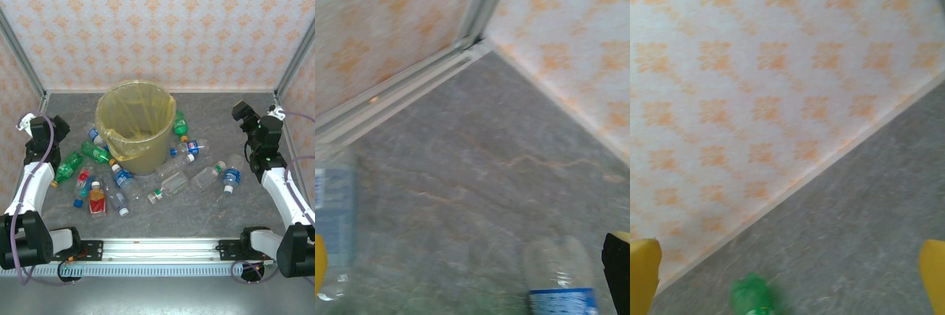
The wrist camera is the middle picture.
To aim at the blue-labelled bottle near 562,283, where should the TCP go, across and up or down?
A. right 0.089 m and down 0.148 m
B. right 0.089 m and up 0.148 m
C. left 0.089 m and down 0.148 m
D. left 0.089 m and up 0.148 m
A

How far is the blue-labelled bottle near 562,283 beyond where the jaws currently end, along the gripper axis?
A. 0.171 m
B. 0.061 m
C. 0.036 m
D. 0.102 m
D

